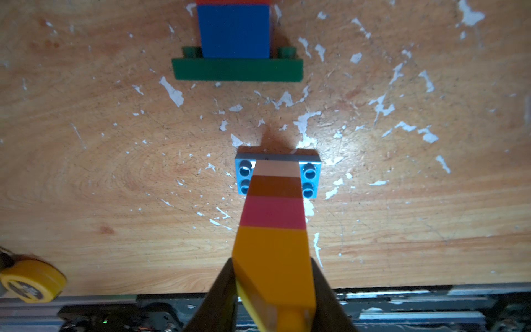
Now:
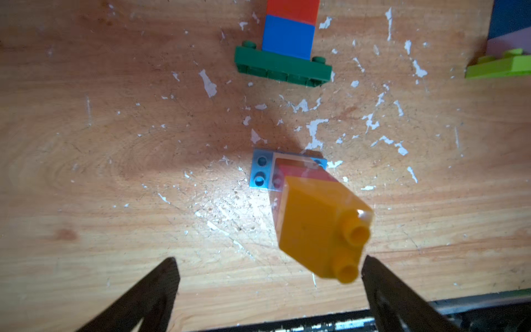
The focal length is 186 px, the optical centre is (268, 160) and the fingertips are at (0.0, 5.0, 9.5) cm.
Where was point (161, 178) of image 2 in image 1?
[159, 186]
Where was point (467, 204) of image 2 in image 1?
[527, 194]
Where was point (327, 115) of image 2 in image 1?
[319, 107]
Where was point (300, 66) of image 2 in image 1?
[255, 69]
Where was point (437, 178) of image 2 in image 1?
[482, 166]
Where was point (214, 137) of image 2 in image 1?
[195, 147]
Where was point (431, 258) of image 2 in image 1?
[461, 249]
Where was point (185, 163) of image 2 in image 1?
[175, 172]
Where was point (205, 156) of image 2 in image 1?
[191, 165]
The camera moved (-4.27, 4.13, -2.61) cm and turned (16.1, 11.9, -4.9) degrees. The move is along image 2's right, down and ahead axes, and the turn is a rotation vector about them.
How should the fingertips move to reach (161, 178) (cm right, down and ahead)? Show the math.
Match in image 1: (159, 186)
Lens distortion: small
Corrected for the turn = (159, 186) rotated by (-16.1, -11.9, 4.9) degrees = (80, 239)
Disparity in x = 80 - 161 = -81 px
Pixels from centre = 80 - 268 = -188 px
Depth = (focal length * move right - pixels from centre * move ahead) / disparity = (186 * (-4.27) - (-188) * (-2.61)) / (-81) = (-794.22 - 490.68) / (-81) = -1284.9 / (-81) = 15.9 cm
Right of the camera = (x - centre x) * depth / focal length = (161 - 268) * 15.9 / 186 = -9.1 cm
Down from the camera = (y - centre y) * depth / focal length = (178 - 160) * 15.9 / 186 = 1.5 cm
From the fingertips = (right, down, depth) - fingertips = (-9.1, 1.5, 15.9) - (0.0, 5.0, 9.5) = (-9.1, -3.5, 6.4) cm
Between the fingers? no
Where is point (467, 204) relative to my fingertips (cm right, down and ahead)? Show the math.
Match in image 1: (527, 194)
Lens distortion: small
Corrected for the turn = (527, 194) rotated by (-16.1, -11.9, 4.9) degrees = (451, 256)
Disparity in y = 256 - 204 = 52 px
Pixels from centre = 256 - 160 = 96 px
Depth = (focal length * move down - pixels from centre * move ahead) / disparity = (186 * 4.13 - 96 * (-2.61)) / 52 = (768.18 - (-250.56)) / 52 = 1018.74 / 52 = 19.6 cm
Right of the camera ≈ 21.1 cm
Down from the camera ≈ 4.4 cm
From the fingertips = (right, down, depth) - fingertips = (21.1, 4.4, 19.6) - (0.0, 5.0, 9.5) = (21.1, -0.6, 10.1) cm
Between the fingers? no
